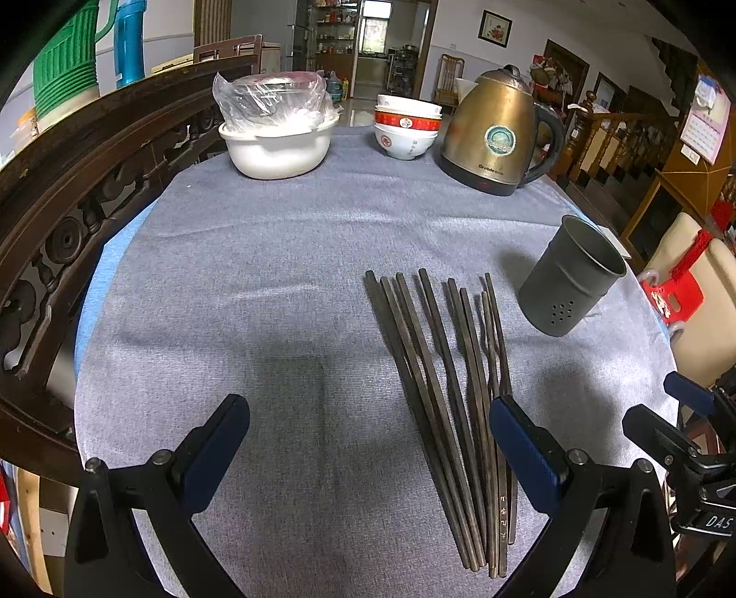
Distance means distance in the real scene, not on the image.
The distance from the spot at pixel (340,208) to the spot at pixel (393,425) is 11 in.
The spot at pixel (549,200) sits 19 in from the camera.
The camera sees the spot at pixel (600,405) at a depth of 8 in.
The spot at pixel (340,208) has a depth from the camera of 14 in.
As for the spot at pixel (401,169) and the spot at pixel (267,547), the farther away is the spot at pixel (401,169).
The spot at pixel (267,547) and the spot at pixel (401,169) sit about 21 in from each other.
